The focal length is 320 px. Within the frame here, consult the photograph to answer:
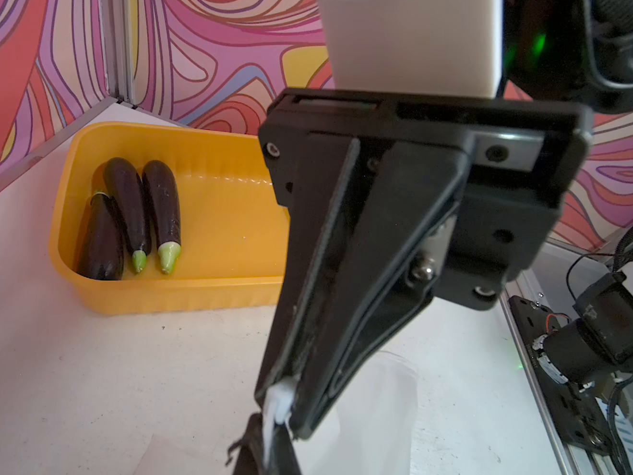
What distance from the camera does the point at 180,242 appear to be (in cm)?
36.2

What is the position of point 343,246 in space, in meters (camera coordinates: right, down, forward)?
(0.007, 0.003, 0.098)

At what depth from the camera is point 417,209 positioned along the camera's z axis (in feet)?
0.295

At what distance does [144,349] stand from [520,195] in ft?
1.018

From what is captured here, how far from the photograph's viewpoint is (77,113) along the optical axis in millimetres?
490

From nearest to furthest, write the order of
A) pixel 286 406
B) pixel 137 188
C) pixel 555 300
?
pixel 286 406
pixel 137 188
pixel 555 300

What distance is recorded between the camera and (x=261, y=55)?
0.546 m

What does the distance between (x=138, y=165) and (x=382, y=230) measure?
1.409 ft

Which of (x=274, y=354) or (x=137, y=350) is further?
(x=137, y=350)

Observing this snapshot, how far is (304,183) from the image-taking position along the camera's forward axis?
0.331 ft

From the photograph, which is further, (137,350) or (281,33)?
(281,33)

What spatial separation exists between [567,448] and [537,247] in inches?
16.68

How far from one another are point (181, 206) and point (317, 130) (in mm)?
368

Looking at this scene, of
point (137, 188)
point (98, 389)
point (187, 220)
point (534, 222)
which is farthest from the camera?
point (187, 220)

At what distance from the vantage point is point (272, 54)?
1.784 feet

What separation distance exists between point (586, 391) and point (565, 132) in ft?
1.632

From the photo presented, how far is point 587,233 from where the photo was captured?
724mm

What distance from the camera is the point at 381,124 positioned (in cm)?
10.1

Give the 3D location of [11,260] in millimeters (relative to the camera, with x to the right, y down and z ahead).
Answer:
(-320, 22, 288)

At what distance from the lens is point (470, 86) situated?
102 millimetres

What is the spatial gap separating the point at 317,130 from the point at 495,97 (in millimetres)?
51

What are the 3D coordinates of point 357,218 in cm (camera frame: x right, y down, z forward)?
(1.1, -0.5, 10.2)

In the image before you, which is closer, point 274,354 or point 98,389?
point 274,354
